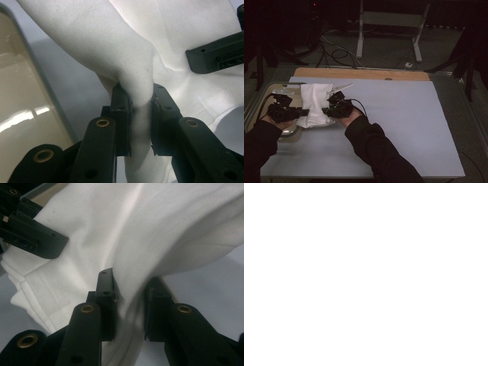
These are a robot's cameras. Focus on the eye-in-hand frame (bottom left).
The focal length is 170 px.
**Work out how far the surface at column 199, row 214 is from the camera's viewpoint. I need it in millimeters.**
75 millimeters.

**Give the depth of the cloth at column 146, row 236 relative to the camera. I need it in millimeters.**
81 millimeters.

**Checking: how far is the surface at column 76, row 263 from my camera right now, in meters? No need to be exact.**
0.10 meters.

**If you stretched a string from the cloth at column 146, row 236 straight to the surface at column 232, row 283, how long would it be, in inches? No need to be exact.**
9 inches.

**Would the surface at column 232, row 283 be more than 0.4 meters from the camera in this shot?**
No.

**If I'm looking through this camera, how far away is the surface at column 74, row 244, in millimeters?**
98 millimeters.

